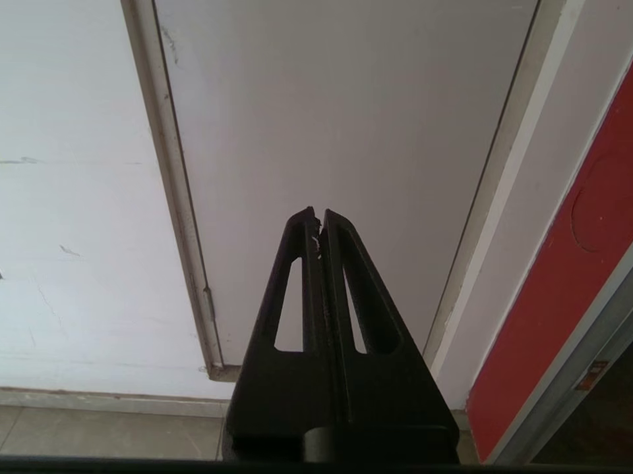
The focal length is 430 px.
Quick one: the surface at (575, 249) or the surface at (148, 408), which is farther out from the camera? the surface at (148, 408)
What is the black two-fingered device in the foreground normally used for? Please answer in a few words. Grasping and holding objects
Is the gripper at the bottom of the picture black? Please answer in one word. Yes
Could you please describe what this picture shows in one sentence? A black two-fingered gripper points toward a closed, pale door set in a white wall, with a red panel on the right and a tiled floor below.
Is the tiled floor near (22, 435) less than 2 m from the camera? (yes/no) yes
